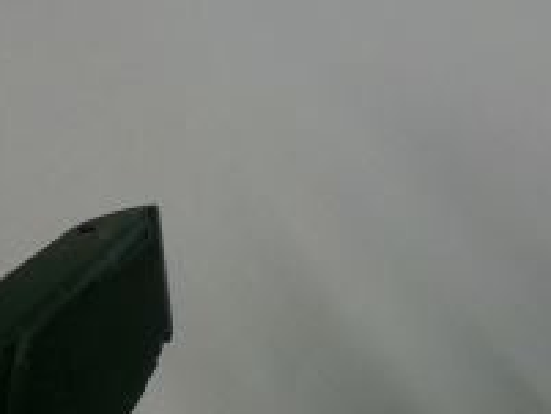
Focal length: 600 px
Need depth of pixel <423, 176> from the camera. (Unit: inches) 6.4 in
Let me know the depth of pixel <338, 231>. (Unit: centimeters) 16.2 cm
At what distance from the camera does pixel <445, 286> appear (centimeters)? 14.7 cm
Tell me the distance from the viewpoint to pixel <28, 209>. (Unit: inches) 7.5 in
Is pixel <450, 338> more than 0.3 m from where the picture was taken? nope
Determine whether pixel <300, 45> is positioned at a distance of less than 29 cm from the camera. yep
